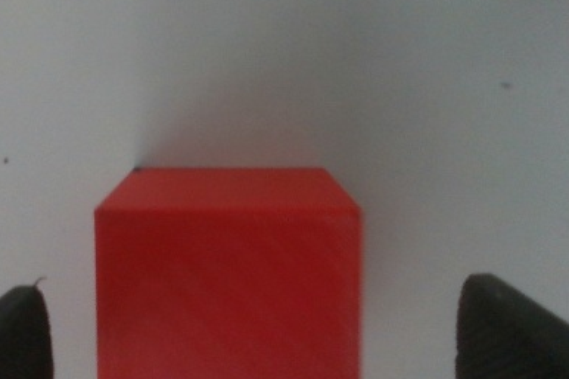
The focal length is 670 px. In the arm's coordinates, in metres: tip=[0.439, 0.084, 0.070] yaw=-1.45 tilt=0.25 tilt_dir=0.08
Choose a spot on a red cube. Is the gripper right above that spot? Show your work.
Red cube: pixel (227, 301)
Spot straight below the gripper: (256, 310)
Offset right in the image ≈ -0.005 m
Offset up in the image ≈ 0.003 m
Image right, in the arm's axes = (cos(yaw), sin(yaw)) = (cos(-1.45), sin(-1.45)) = (0.121, -0.993)
Image up, in the arm's axes = (-sin(yaw), cos(yaw)) = (0.993, 0.121)
Move = offset right · image right + offset up · image up = -0.005 · (0.121, -0.993) + 0.003 · (0.993, 0.121) = (0.002, 0.005) m
Goal = tip + move = (0.439, 0.084) + (0.002, 0.005) = (0.441, 0.089) m
Distance to move = √(0.002² + 0.005²) = 0.005 m
Lined up (within 0.02 m)? 0.005 < 0.02, so yes
